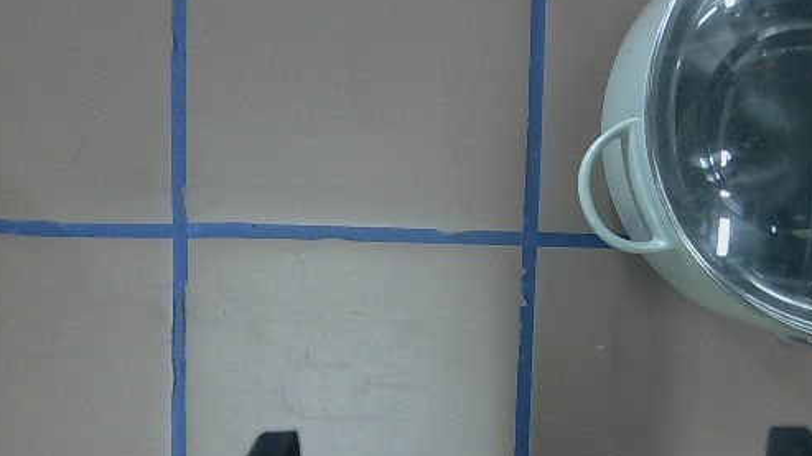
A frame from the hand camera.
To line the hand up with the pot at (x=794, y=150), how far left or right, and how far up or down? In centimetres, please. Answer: right 16.4 cm; up 4.4 cm
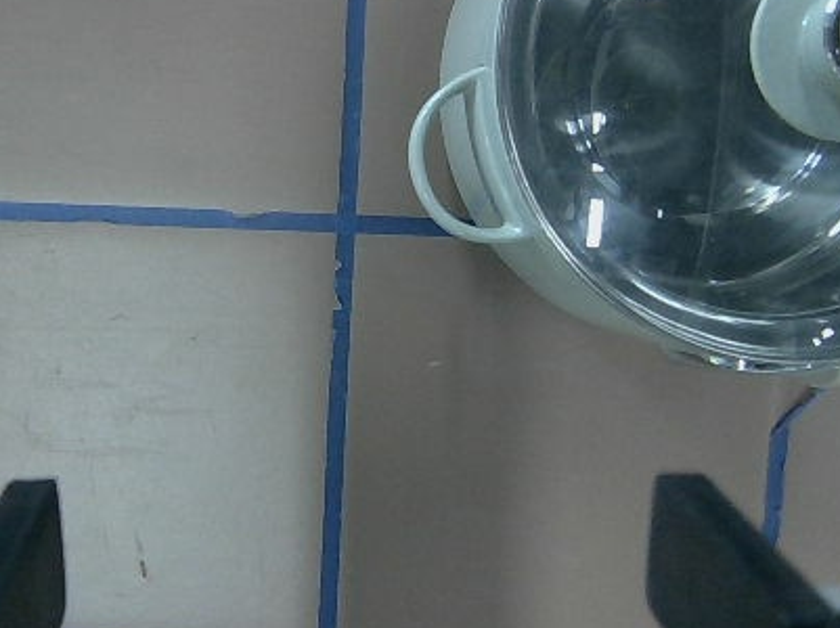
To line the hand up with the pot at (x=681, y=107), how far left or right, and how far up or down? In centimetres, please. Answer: right 15.8 cm; up 5.1 cm
